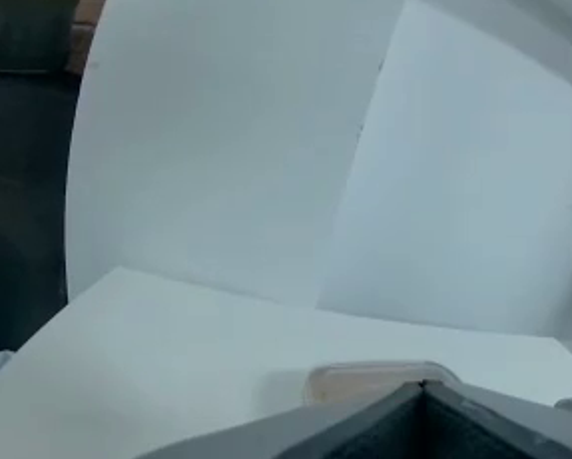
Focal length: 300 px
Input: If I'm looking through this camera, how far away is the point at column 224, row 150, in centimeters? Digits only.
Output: 40.5
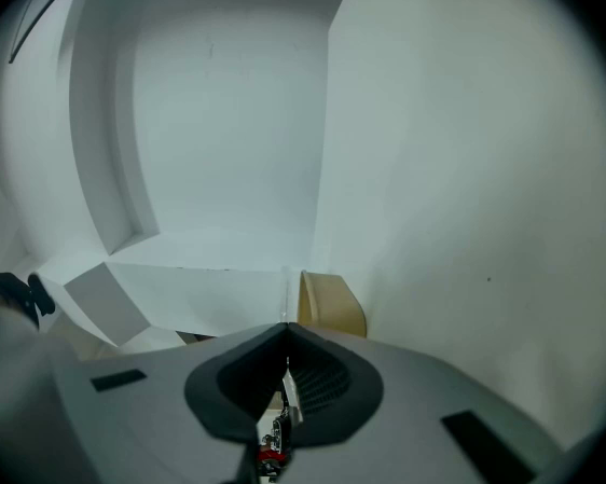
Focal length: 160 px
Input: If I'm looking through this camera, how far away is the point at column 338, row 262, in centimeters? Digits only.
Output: 21.3
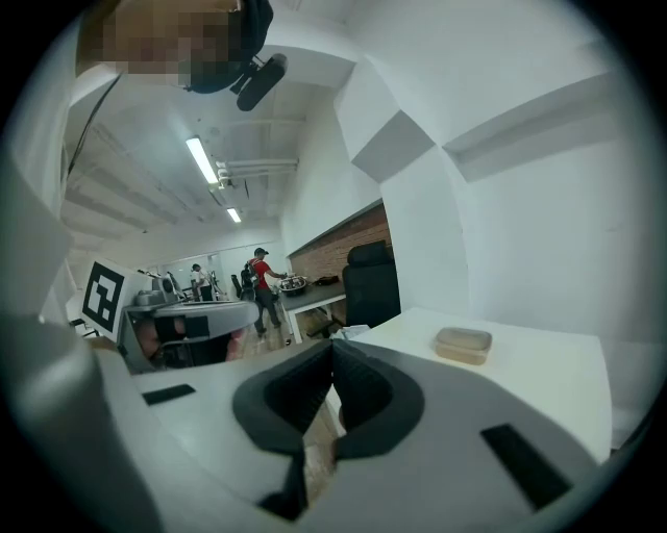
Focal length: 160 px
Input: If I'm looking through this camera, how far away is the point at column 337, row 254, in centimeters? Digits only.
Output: 200.0
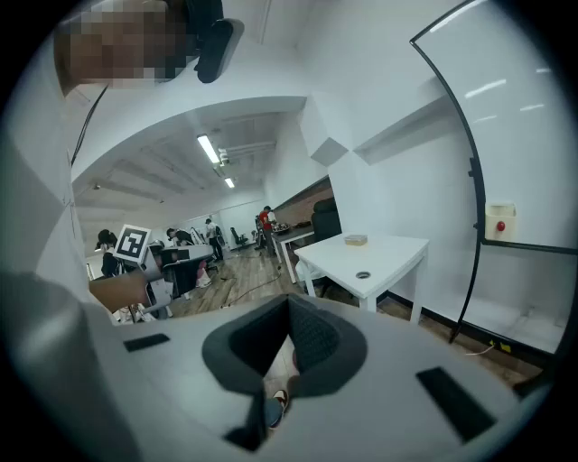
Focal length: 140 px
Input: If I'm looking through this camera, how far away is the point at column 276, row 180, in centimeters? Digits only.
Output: 369.2
